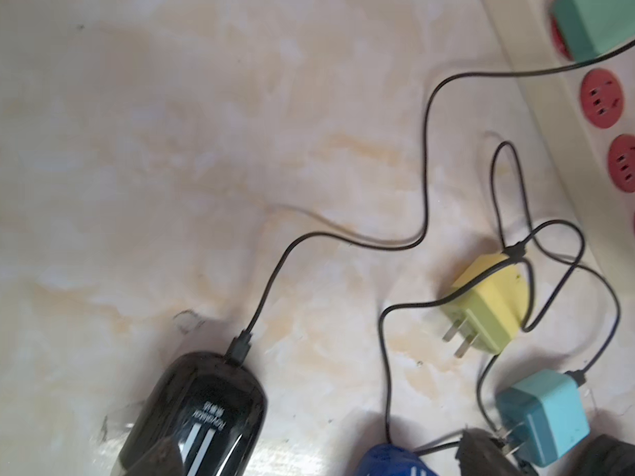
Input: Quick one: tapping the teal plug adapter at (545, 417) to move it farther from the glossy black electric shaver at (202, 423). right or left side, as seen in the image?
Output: Left.
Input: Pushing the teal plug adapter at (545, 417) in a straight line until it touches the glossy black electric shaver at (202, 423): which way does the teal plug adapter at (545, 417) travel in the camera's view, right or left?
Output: Left.
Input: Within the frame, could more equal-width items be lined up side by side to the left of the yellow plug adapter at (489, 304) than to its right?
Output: Yes.
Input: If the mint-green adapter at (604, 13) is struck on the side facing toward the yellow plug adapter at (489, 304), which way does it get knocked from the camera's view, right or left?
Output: Right.
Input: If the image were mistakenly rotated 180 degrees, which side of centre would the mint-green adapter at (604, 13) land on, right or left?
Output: Left.
